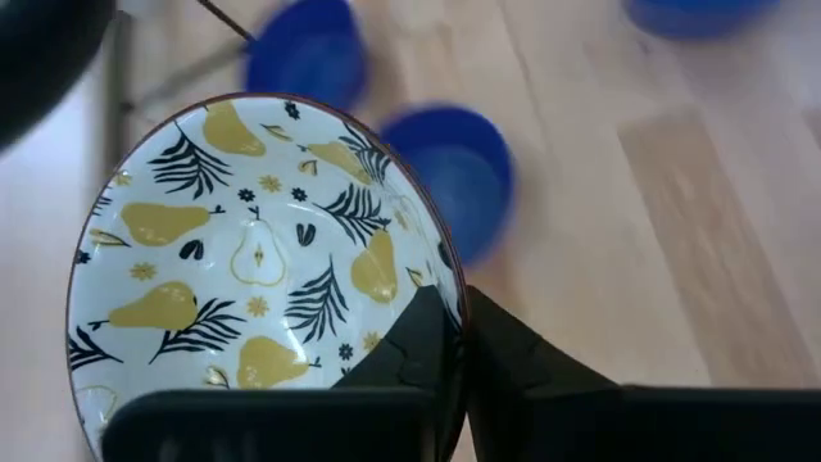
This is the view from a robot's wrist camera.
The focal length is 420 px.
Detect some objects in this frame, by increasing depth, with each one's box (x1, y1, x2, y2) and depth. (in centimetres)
- blue cup: [380, 105, 514, 266], 30.5 cm
- blue cup: [245, 0, 367, 110], 38.9 cm

